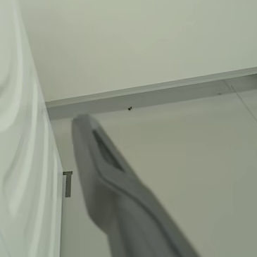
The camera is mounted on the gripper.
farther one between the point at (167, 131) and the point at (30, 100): point at (167, 131)
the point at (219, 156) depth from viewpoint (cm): 87
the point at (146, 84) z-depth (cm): 97
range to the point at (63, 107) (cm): 101
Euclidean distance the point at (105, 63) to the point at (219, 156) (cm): 33
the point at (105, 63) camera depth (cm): 91
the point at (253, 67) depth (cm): 100
